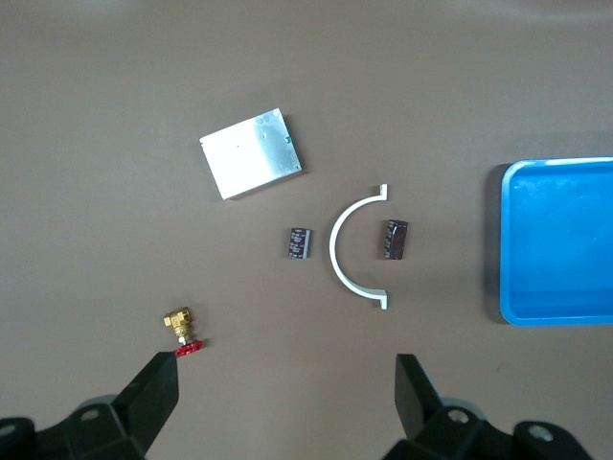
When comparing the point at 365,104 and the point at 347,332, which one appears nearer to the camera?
the point at 365,104

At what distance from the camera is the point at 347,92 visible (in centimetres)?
58.9

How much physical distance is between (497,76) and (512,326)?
0.410 meters

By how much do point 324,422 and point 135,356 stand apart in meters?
0.348

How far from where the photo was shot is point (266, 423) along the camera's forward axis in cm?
64.8

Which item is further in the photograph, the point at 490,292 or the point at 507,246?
the point at 490,292

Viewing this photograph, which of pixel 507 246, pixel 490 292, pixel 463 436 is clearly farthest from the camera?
pixel 490 292

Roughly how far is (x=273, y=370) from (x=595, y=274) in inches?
22.10

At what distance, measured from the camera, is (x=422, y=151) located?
596 millimetres

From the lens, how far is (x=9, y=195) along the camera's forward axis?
24.20 inches

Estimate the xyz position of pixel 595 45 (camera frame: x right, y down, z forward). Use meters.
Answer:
(0.445, -0.294, 0.576)

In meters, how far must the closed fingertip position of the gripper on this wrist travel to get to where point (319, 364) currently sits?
0.499

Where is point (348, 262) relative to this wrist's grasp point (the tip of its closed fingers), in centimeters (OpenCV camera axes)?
(7.4, -1.6, 45.2)

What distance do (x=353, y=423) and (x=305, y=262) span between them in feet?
0.975

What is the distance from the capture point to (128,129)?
0.601 metres

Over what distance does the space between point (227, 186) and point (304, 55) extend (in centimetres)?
24.1

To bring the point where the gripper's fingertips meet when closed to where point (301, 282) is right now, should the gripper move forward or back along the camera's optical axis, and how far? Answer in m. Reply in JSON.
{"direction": "forward", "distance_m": 0.457}

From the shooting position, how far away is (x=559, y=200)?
1.962ft

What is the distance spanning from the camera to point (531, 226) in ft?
1.977

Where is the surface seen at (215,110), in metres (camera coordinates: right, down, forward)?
(-0.152, -0.199, 0.596)

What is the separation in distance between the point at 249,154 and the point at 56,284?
1.328ft

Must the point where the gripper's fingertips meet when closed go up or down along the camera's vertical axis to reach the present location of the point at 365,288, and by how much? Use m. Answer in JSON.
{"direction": "down", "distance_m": 0.028}

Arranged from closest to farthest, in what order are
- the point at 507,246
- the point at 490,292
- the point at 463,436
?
the point at 463,436, the point at 507,246, the point at 490,292

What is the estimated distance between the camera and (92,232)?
0.619 m

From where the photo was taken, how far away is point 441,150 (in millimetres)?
596

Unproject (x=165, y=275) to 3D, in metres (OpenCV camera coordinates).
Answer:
(-0.244, 0.070, 0.625)
